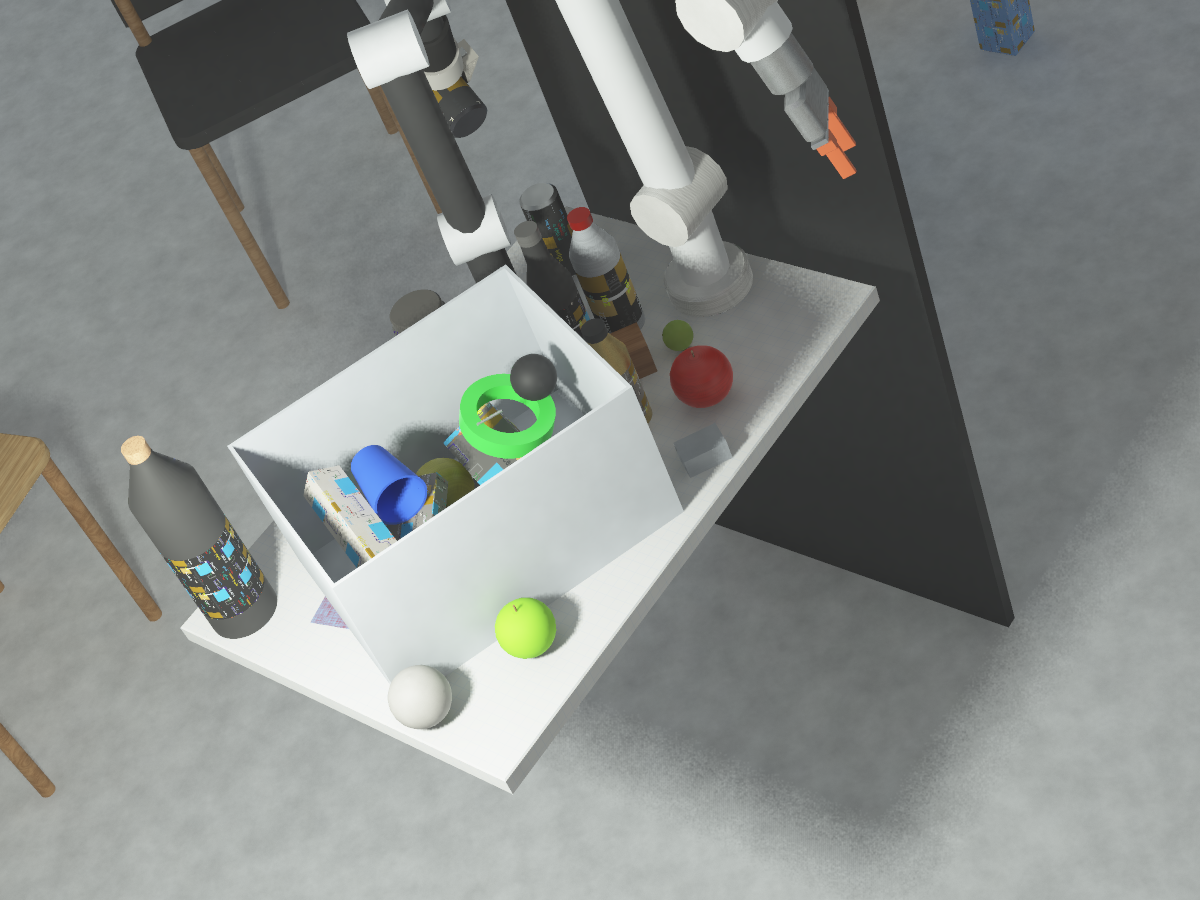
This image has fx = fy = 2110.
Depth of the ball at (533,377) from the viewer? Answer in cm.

approx. 251 cm

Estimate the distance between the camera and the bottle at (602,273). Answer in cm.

approx. 266 cm

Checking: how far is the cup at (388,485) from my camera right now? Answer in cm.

approx. 244 cm

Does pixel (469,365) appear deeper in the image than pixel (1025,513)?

no

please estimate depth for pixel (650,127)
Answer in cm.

approx. 254 cm

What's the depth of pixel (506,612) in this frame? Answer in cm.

approx. 240 cm

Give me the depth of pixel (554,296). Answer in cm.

approx. 263 cm

